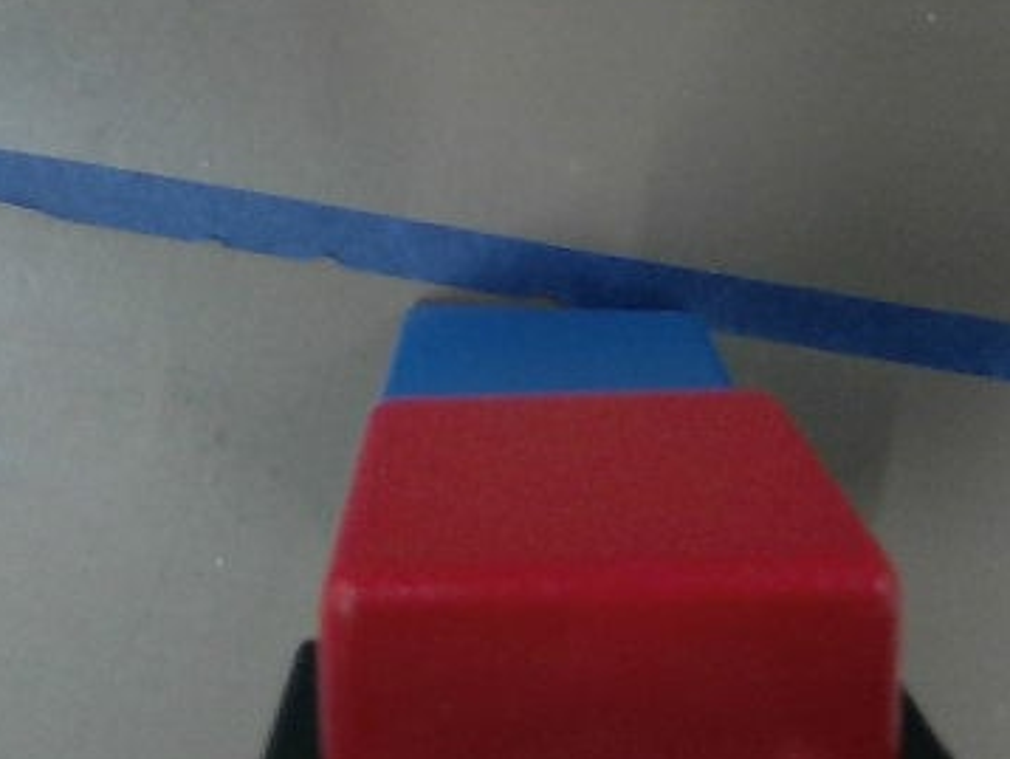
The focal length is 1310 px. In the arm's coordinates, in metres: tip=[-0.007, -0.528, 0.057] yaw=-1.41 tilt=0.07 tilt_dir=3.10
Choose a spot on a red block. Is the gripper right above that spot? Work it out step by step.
Red block: at (607, 684)
Going straight down, the gripper lands at: (581, 706)
Gap right in the picture ≈ 0.000 m
Gap up in the picture ≈ 0.024 m
Picture right, in the arm's axes = (cos(yaw), sin(yaw)) = (cos(-1.41), sin(-1.41)) = (0.160, -0.987)
Picture up, in the arm's axes = (-sin(yaw), cos(yaw)) = (0.987, 0.160)
Move = gap right × picture right + gap up × picture up = 0.000 × (0.160, -0.987) + 0.024 × (0.987, 0.160) = (0.024, 0.004) m
Target = tip + move = (-0.007, -0.528) + (0.024, 0.004) = (0.017, -0.524) m
Length of the move = √(0.024² + 0.004²) = 0.024 m
Lined up (within 0.02 m)? 0.024 ≥ 0.02, so no
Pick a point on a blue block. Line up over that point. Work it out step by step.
Blue block: at (458, 348)
Going straight down, the gripper lands at: (581, 706)
Gap right in the picture ≈ -0.015 m
Gap up in the picture ≈ 0.036 m
Picture right, in the arm's axes = (cos(yaw), sin(yaw)) = (cos(-1.41), sin(-1.41)) = (0.160, -0.987)
Picture up, in the arm's axes = (-sin(yaw), cos(yaw)) = (0.987, 0.160)
Move = gap right × picture right + gap up × picture up = -0.015 × (0.160, -0.987) + 0.036 × (0.987, 0.160) = (0.033, 0.021) m
Target = tip + move = (-0.007, -0.528) + (0.033, 0.021) = (0.026, -0.507) m
Length of the move = √(0.033² + 0.021²) = 0.039 m
Lined up to begin with (within 0.02 m)? 0.039 ≥ 0.02, so no
